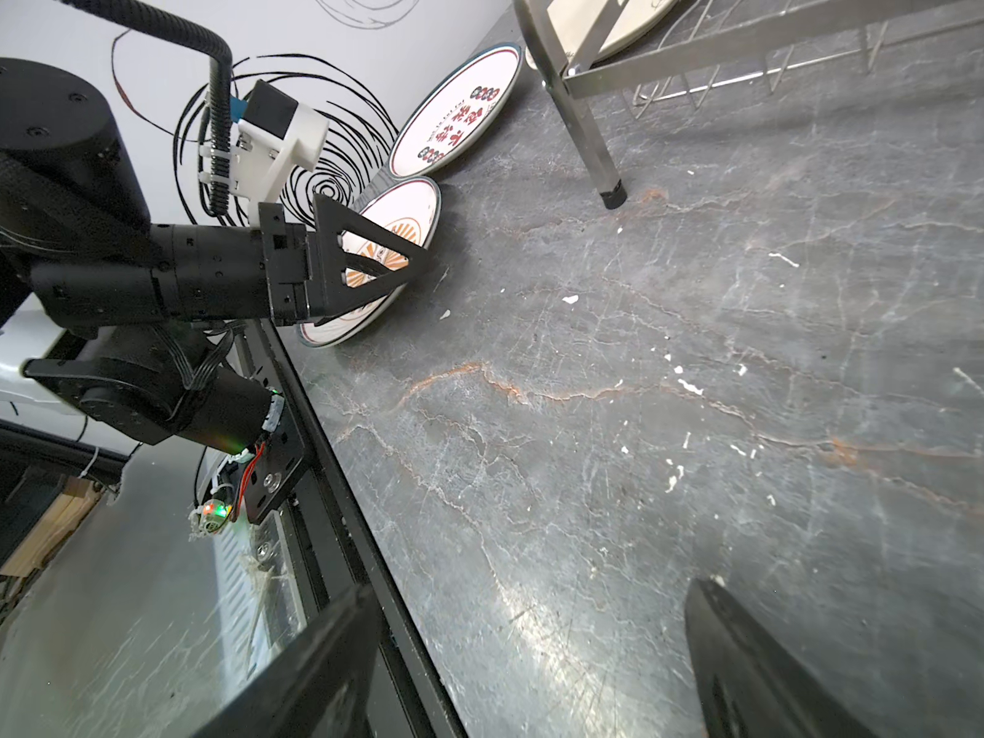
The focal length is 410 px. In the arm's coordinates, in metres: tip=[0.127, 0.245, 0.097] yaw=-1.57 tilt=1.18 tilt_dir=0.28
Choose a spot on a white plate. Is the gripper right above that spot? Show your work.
White plate: pixel (405, 208)
Spot straight below the gripper: (656, 631)
Offset right in the picture ≈ -0.195 m
Offset up in the picture ≈ 0.372 m
Picture right, in the arm's axes = (cos(yaw), sin(yaw)) = (cos(-1.57), sin(-1.57)) = (0.001, -1.000)
Picture up, in the arm's axes = (-sin(yaw), cos(yaw)) = (1.000, 0.001)
Move = offset right × picture right + offset up × picture up = -0.195 × (0.001, -1.000) + 0.372 × (1.000, 0.001) = (0.372, 0.195) m
New position = tip + move = (0.127, 0.245) + (0.372, 0.195) = (0.499, 0.440) m
Distance to move = √(0.372² + 0.195²) = 0.420 m
Lined up (within 0.02 m)? 0.420 ≥ 0.02, so no
